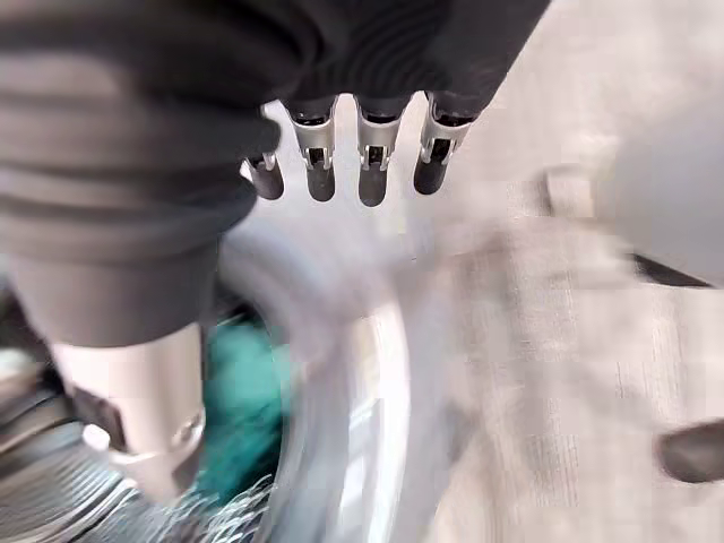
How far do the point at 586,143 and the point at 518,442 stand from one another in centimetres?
41.6

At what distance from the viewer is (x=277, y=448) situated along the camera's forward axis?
0.34m

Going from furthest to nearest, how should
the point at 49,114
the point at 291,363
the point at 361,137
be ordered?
1. the point at 291,363
2. the point at 361,137
3. the point at 49,114

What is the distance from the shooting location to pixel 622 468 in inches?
18.51

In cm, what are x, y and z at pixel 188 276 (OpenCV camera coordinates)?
(-3.0, -0.2, 6.9)

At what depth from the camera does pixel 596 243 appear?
1.465ft

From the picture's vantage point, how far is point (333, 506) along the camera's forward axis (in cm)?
33.3

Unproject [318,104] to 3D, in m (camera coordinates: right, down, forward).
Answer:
(-0.008, -0.057, 0.112)

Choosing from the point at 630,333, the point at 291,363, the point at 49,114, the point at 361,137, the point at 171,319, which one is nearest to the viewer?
the point at 49,114

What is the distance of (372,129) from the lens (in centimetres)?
14.3

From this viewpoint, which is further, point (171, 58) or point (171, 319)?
point (171, 319)

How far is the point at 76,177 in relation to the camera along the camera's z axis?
0.05 meters

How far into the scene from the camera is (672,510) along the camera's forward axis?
44.9 centimetres

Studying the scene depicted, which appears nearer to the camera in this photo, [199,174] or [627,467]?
[199,174]

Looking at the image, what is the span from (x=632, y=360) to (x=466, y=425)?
240 mm

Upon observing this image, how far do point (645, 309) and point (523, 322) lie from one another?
5.29 inches

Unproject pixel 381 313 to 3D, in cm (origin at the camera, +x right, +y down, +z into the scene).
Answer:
(4.0, 2.8, 38.8)

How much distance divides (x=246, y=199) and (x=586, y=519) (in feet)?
2.15

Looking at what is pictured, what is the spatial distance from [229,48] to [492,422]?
23.55 inches

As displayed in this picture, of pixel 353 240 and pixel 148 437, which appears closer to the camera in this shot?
pixel 148 437

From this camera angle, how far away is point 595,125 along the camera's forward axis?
428 millimetres

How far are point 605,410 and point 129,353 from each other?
1.879ft

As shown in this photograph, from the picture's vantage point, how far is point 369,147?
15.5cm
